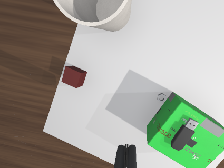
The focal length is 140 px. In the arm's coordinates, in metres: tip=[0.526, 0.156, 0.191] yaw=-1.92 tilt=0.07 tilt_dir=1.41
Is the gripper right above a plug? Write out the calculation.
Plug: pixel (184, 134)
Spot straight below the gripper: (133, 114)
Gap right in the image ≈ 0.069 m
Gap up in the image ≈ 0.001 m
Image right, in the arm's axes = (cos(yaw), sin(yaw)) = (cos(-1.92), sin(-1.92)) = (-0.342, -0.940)
Image up, in the arm's axes = (-sin(yaw), cos(yaw)) = (0.940, -0.342)
Move = gap right · image right + gap up · image up = 0.069 · (-0.342, -0.940) + 0.001 · (0.940, -0.342) = (-0.023, -0.065) m
Goal = tip + move = (0.526, 0.156) + (-0.023, -0.065) = (0.503, 0.091) m
Length of the move = √((-0.023)² + (-0.065)²) = 0.069 m
Lined up (within 0.02 m)? 0.069 ≥ 0.02, so no
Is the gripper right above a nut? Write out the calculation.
Nut: pixel (161, 100)
Spot straight below the gripper: (133, 114)
Gap right in the image ≈ 0.047 m
Gap up in the image ≈ 0.028 m
Image right, in the arm's axes = (cos(yaw), sin(yaw)) = (cos(-1.92), sin(-1.92)) = (-0.342, -0.940)
Image up, in the arm's axes = (-sin(yaw), cos(yaw)) = (0.940, -0.342)
Move = gap right · image right + gap up · image up = 0.047 · (-0.342, -0.940) + 0.028 · (0.940, -0.342) = (0.010, -0.054) m
Goal = tip + move = (0.526, 0.156) + (0.010, -0.054) = (0.536, 0.102) m
Length of the move = √(0.010² + (-0.054)²) = 0.055 m
Lined up (within 0.02 m)? 0.055 ≥ 0.02, so no
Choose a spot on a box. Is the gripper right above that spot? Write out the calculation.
Box: pixel (200, 142)
Spot straight below the gripper: (133, 114)
Gap right in the image ≈ 0.094 m
Gap up in the image ≈ -0.016 m
Image right, in the arm's axes = (cos(yaw), sin(yaw)) = (cos(-1.92), sin(-1.92)) = (-0.342, -0.940)
Image up, in the arm's axes = (-sin(yaw), cos(yaw)) = (0.940, -0.342)
Move = gap right · image right + gap up · image up = 0.094 · (-0.342, -0.940) + (-0.016) · (0.940, -0.342) = (-0.047, -0.083) m
Goal = tip + move = (0.526, 0.156) + (-0.047, -0.083) = (0.479, 0.073) m
Length of the move = √((-0.047)² + (-0.083)²) = 0.095 m
Lined up (within 0.02 m)? 0.095 ≥ 0.02, so no
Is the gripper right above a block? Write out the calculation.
Block: pixel (74, 76)
Spot straight below the gripper: (133, 114)
Gap right in the image ≈ -0.087 m
Gap up in the image ≈ 0.073 m
Image right, in the arm's axes = (cos(yaw), sin(yaw)) = (cos(-1.92), sin(-1.92)) = (-0.342, -0.940)
Image up, in the arm's axes = (-sin(yaw), cos(yaw)) = (0.940, -0.342)
Move = gap right · image right + gap up · image up = -0.087 · (-0.342, -0.940) + 0.073 · (0.940, -0.342) = (0.098, 0.057) m
Goal = tip + move = (0.526, 0.156) + (0.098, 0.057) = (0.624, 0.213) m
Length of the move = √(0.098² + 0.057²) = 0.113 m
Lined up (within 0.02 m)? 0.113 ≥ 0.02, so no
